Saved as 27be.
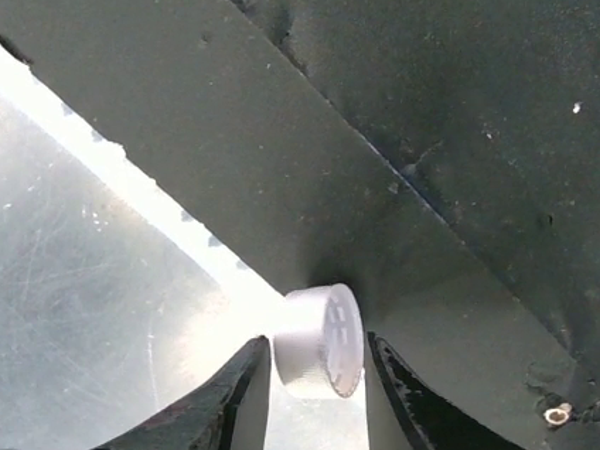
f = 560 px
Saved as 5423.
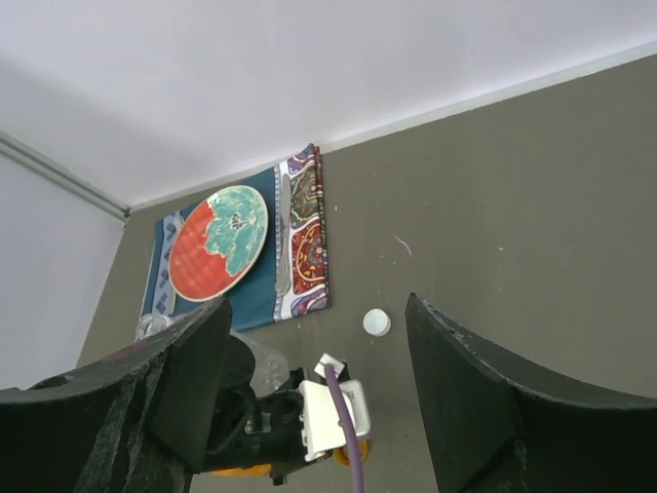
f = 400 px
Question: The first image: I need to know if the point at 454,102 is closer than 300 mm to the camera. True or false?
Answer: True

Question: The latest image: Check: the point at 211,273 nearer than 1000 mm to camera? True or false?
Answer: True

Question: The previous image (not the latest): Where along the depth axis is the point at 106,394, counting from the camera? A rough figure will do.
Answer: 211 mm

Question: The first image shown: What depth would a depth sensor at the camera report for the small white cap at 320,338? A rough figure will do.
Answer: 135 mm

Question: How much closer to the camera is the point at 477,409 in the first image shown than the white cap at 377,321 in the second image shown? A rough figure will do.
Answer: 321 mm

